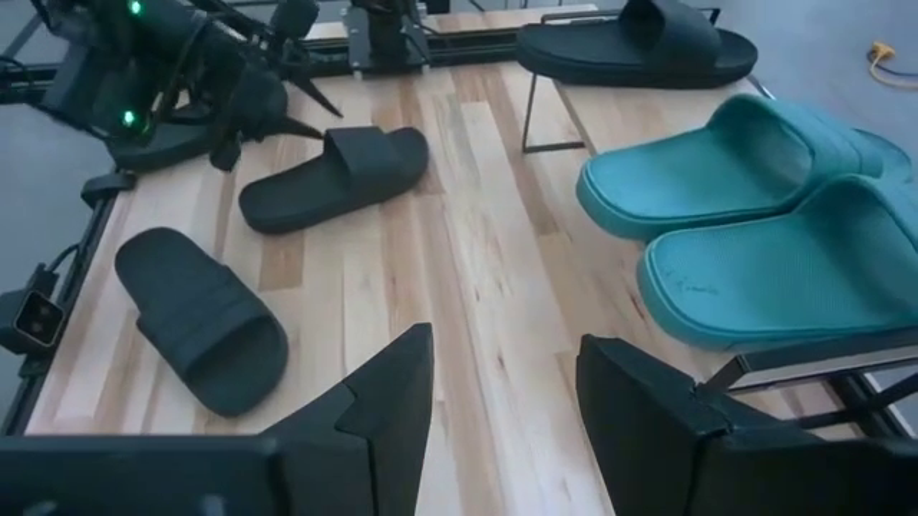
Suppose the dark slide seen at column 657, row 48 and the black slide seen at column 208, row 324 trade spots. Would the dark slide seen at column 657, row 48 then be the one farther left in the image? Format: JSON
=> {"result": "yes"}
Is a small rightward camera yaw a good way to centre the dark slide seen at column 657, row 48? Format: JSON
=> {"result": "yes"}
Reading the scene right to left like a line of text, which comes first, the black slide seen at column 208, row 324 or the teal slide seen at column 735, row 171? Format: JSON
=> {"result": "the teal slide"}
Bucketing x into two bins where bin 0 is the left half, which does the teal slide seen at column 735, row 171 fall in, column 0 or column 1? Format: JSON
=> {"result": "column 1"}
